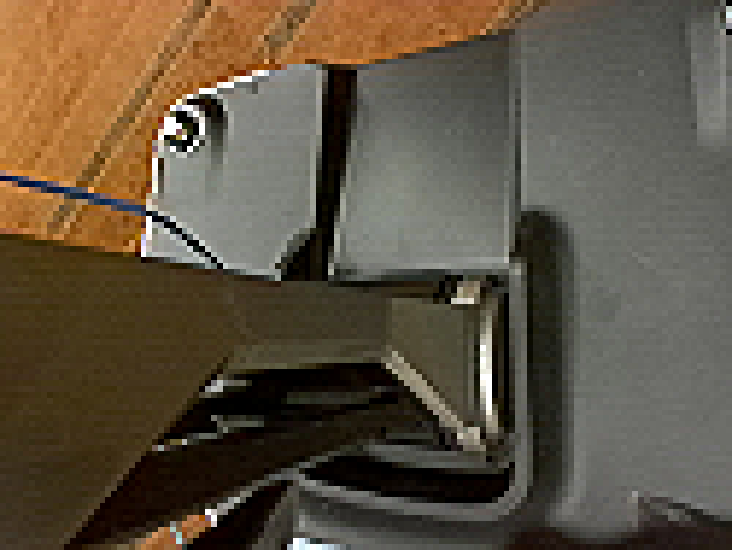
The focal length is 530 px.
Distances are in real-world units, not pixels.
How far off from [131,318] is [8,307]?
0.025 meters

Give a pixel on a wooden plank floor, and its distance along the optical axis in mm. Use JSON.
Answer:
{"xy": [55, 102], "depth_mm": 1146}

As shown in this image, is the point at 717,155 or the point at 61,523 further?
the point at 717,155

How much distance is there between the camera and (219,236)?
55.0cm

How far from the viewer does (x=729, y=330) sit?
0.339 meters

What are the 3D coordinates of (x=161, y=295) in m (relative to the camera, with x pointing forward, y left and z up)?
(0.138, 0.052, -0.005)

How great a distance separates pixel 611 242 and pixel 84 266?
0.348 metres

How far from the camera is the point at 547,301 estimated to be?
0.372 meters

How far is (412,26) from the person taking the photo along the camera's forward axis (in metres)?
0.763

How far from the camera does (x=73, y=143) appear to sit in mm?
1124

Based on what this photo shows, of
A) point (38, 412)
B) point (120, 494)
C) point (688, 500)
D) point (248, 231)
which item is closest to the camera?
point (38, 412)

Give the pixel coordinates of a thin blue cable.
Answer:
[26,184]

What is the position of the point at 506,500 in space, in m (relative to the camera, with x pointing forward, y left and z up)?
(0.346, -0.093, -0.149)

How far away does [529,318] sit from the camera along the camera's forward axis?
365 millimetres

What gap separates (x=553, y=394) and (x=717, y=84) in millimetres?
249

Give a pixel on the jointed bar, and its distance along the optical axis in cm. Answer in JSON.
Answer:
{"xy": [55, 383], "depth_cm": 12.1}

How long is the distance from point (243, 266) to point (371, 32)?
1.540ft

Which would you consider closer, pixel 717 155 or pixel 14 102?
pixel 717 155

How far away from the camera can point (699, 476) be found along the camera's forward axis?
1.082ft

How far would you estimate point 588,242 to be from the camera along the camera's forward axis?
0.384 metres
